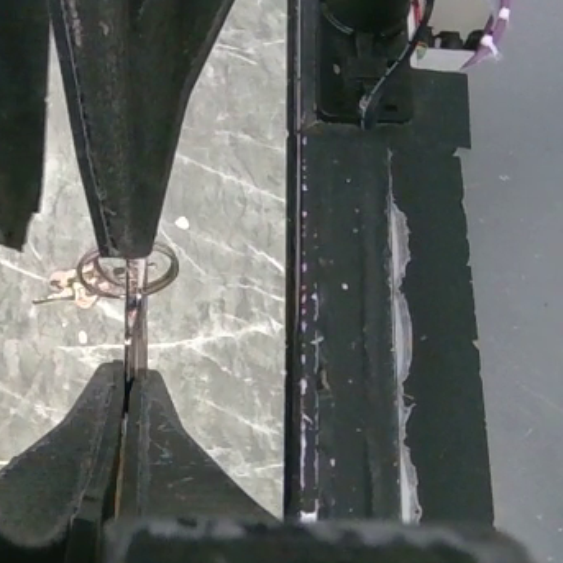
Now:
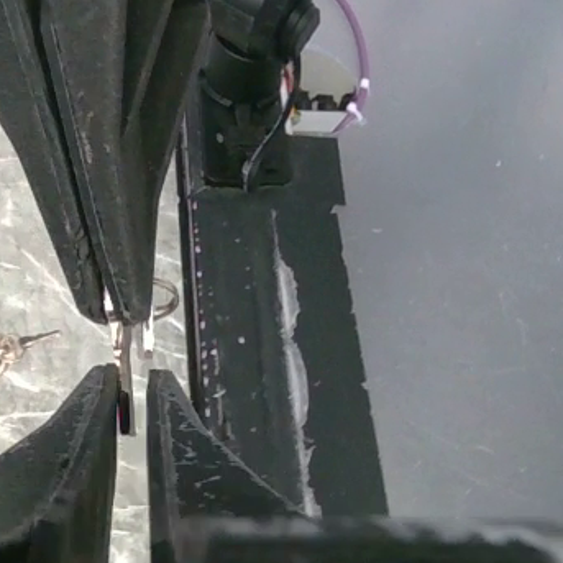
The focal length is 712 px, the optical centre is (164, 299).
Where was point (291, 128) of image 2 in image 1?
[416, 62]
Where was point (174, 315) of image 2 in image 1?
[275, 256]
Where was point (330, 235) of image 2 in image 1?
[451, 180]
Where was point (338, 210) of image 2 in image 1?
[462, 154]
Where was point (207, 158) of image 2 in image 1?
[321, 90]
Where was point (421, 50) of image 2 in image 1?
out of view
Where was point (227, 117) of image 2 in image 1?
[347, 46]
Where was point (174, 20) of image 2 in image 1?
moved
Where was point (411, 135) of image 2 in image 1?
[552, 73]
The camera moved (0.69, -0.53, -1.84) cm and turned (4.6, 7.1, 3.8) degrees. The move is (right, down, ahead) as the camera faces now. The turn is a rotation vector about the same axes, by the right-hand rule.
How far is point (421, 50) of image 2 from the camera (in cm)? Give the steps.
In image 1: out of view, so can't triangulate
Estimated depth ≈ 64.2 cm
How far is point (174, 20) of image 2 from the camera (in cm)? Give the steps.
In image 1: it moved, so can't triangulate
Estimated depth ≈ 16.3 cm
